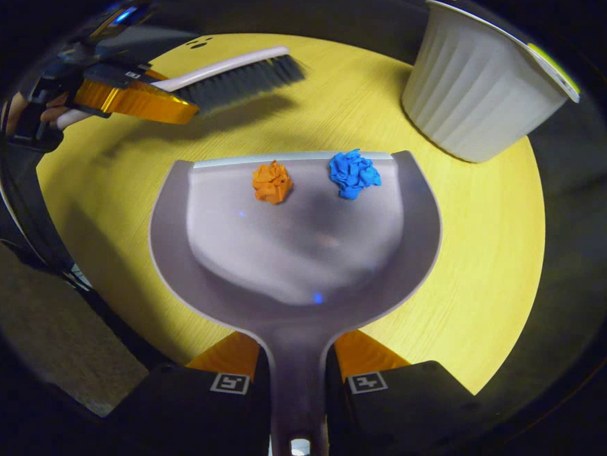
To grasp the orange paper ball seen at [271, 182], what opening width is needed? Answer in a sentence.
The orange paper ball seen at [271, 182] has a width of 3.0 cm.

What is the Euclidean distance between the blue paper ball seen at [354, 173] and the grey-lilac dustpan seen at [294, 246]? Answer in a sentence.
The Euclidean distance from the blue paper ball seen at [354, 173] to the grey-lilac dustpan seen at [294, 246] measures 8.1 cm.

